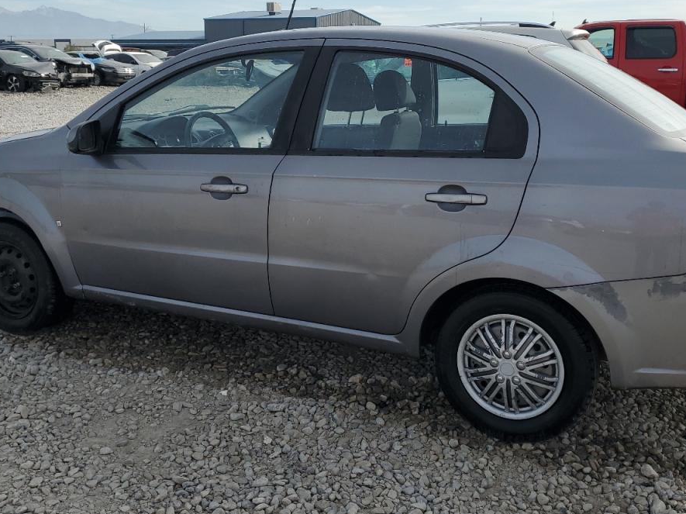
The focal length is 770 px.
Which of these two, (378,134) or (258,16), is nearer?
(378,134)

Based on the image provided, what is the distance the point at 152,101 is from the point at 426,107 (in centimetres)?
154

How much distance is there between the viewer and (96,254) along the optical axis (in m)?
4.27

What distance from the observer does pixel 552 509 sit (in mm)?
2957

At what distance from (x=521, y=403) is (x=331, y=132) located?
59.8 inches

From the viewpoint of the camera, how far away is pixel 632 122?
119 inches

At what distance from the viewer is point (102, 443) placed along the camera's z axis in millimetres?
3534

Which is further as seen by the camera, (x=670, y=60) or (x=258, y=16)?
(x=258, y=16)

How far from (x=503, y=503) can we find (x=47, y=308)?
9.49ft

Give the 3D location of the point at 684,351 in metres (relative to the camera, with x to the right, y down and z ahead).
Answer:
(1.35, 0.37, 2.96)

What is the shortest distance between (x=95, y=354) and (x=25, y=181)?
106cm

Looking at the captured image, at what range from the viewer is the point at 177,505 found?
3064 mm

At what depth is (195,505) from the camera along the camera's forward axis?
10.0 feet

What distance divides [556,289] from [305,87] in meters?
1.54

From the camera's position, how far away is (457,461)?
328cm

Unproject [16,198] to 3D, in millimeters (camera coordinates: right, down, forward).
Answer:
(-1856, -332, 4476)

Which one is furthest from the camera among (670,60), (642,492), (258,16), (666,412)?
(258,16)

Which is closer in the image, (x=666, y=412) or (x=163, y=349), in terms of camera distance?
(x=666, y=412)

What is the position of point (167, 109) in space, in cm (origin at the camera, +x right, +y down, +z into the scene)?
(-93, -78, 412)

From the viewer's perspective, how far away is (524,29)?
5.57 meters

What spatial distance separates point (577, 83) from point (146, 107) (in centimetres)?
225

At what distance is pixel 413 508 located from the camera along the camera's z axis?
118 inches

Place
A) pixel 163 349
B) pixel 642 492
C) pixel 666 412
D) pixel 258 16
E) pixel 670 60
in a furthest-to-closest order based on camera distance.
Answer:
pixel 258 16 → pixel 670 60 → pixel 163 349 → pixel 666 412 → pixel 642 492
